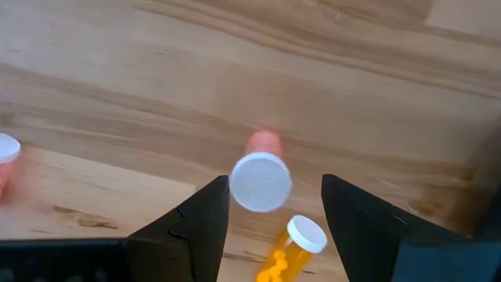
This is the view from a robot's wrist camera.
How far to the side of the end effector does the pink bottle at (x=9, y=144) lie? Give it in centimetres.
The side offset from the fingertips to the pink bottle at (x=9, y=144) works out to 18.5 cm left.
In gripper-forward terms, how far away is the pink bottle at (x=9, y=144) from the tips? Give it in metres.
The along-axis distance from the fingertips to the pink bottle at (x=9, y=144) works out to 0.069 m.
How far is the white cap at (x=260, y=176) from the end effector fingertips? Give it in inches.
Right now, the white cap at (x=260, y=176) is 0.4 in from the gripper tips.
